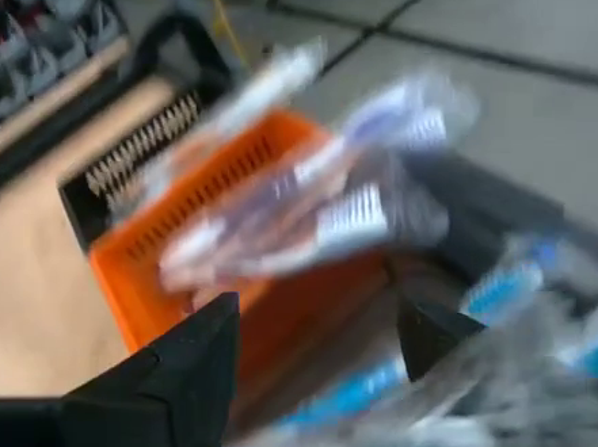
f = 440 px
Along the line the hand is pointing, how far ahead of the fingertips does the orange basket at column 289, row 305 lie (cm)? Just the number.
8.8
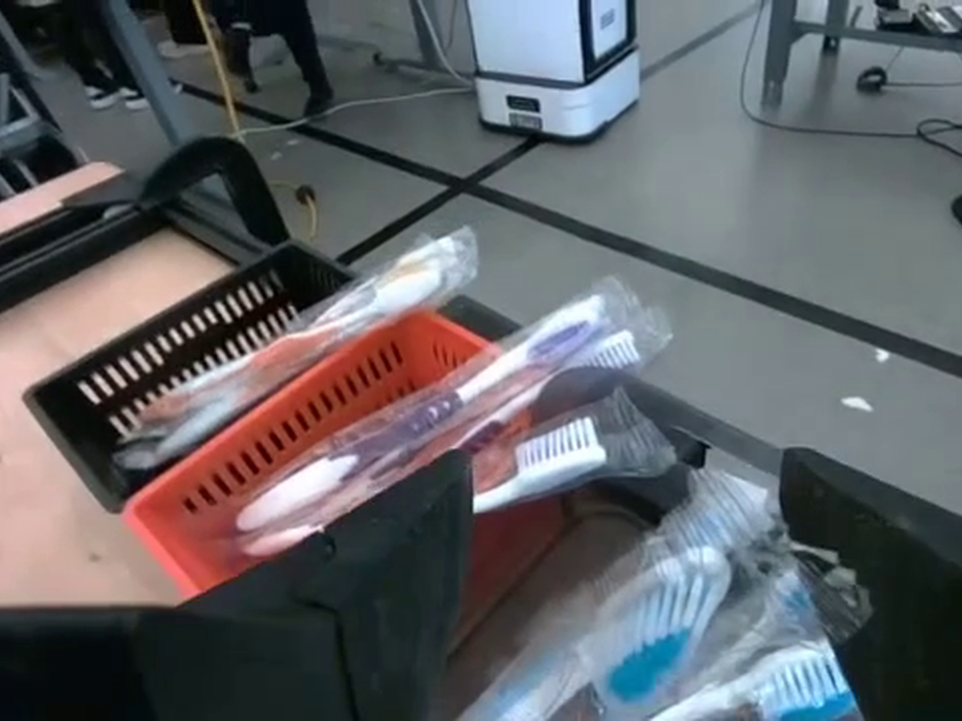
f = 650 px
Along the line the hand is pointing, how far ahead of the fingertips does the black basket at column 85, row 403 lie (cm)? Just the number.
19.6
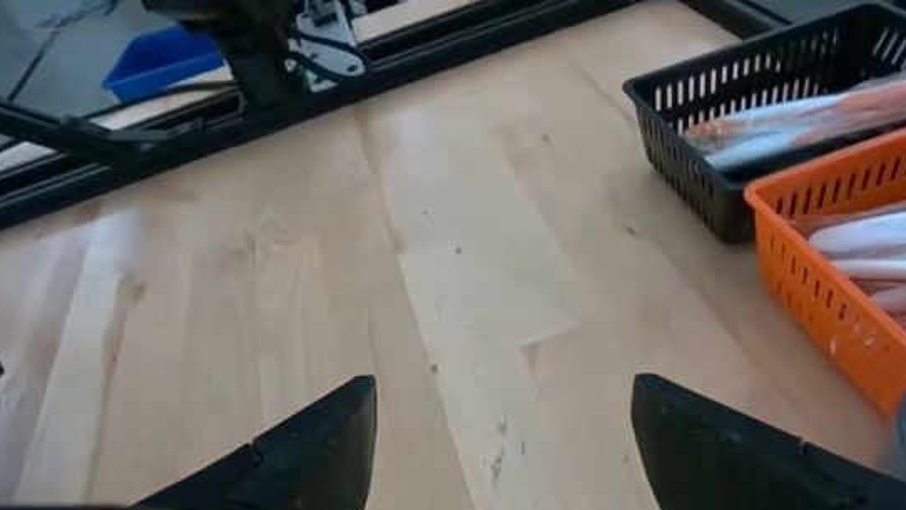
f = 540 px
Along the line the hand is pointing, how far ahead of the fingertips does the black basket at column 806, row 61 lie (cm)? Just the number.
25.2
